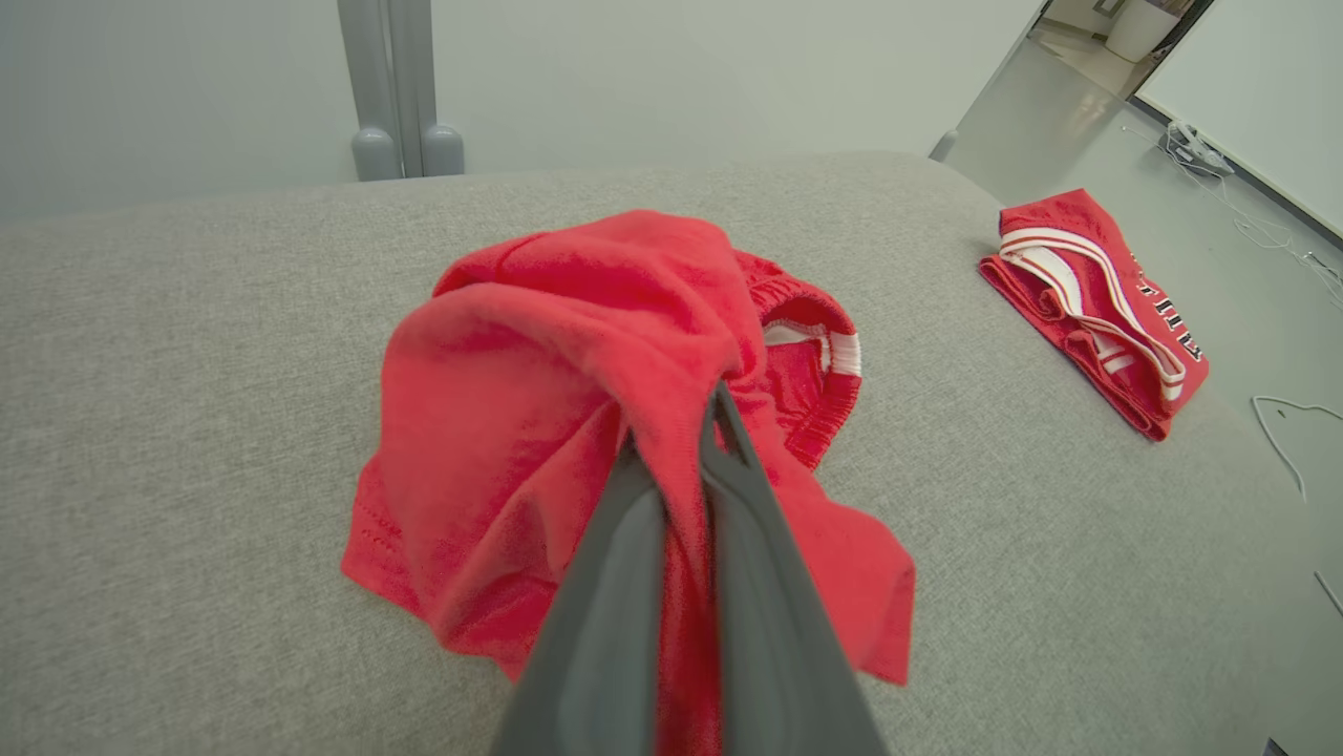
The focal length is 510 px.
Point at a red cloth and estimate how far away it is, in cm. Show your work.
Pixel: (1065, 271)
Opposite edges: (1010, 209), (1193, 394)
Size in pixels = √((1193 − 1010)² + (394 − 209)²) = 260 px
Physical size ≈ 18.5 cm
Distance = focal length × physical size / size in pixels = 510 × 18.5 / 260 = 36.3 cm
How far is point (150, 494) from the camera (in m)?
0.152
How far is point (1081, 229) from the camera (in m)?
0.374
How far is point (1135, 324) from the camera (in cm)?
36.2
